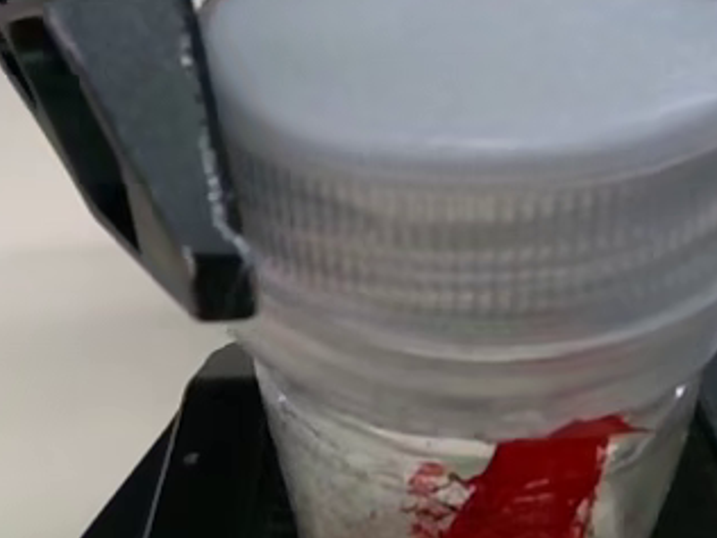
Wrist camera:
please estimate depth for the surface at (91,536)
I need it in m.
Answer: 0.062
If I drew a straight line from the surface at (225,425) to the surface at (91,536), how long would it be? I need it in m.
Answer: 0.012
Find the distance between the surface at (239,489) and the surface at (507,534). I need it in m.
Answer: 0.019
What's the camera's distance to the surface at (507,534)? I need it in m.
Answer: 0.058
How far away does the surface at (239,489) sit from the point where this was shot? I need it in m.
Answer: 0.063
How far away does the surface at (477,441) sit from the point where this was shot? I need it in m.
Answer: 0.053
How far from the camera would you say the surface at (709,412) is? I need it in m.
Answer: 0.067
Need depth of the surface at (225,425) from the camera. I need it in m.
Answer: 0.068
